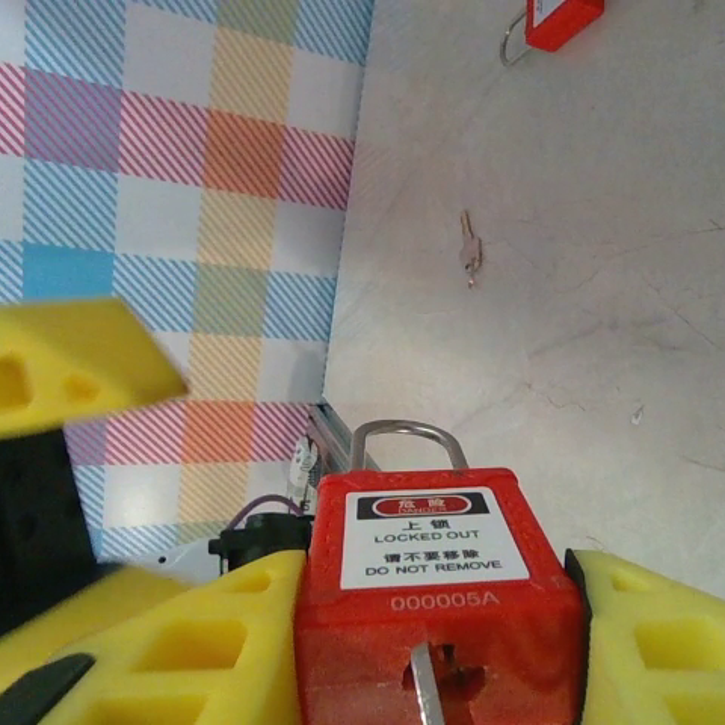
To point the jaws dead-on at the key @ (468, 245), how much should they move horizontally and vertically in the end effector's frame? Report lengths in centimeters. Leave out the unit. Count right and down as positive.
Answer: +2.7, +4.2
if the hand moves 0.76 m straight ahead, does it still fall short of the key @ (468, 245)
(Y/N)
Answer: N
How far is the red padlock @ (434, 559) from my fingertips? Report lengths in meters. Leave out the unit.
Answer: 0.009
